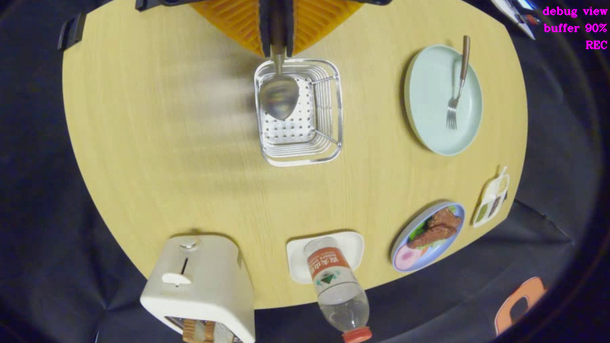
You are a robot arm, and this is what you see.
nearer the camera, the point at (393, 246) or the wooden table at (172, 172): wooden table at (172, 172)
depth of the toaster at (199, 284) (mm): 202
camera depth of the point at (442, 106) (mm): 307
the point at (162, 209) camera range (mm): 295
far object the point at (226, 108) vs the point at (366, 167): point at (366, 167)
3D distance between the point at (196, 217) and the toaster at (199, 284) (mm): 141
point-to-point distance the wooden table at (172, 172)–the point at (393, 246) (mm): 454
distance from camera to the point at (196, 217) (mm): 313
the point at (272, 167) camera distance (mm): 299
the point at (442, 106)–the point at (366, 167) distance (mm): 188
